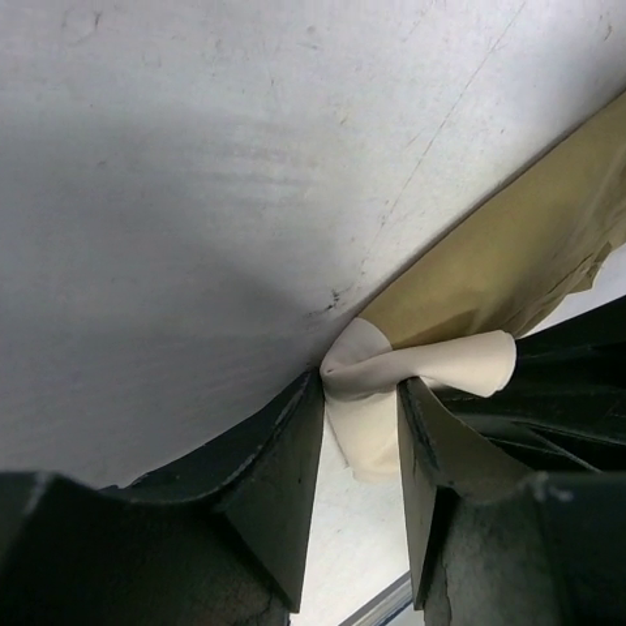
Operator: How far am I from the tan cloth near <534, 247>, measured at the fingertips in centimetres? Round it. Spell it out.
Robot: eight centimetres
